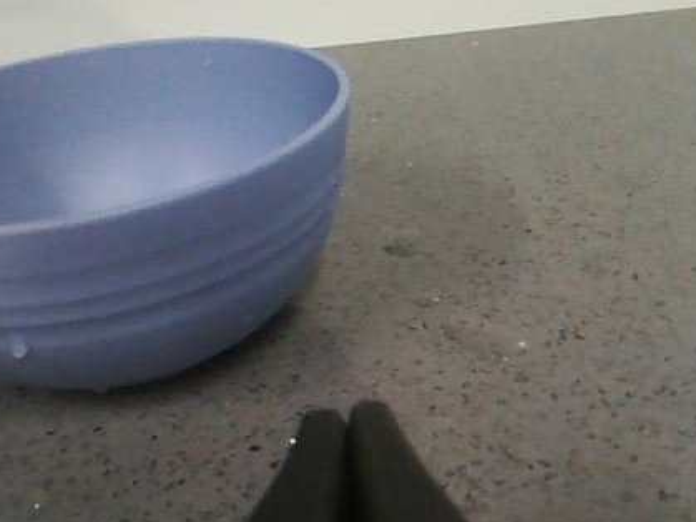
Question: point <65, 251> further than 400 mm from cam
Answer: no

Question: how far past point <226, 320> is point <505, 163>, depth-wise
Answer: Close to 139 mm.

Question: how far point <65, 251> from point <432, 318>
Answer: My estimate is 121 mm.

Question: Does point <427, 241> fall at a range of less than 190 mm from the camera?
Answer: no

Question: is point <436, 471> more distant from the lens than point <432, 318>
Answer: no

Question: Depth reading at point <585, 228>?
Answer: Roughly 295 mm from the viewpoint.

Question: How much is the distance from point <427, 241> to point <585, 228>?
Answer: About 57 mm.

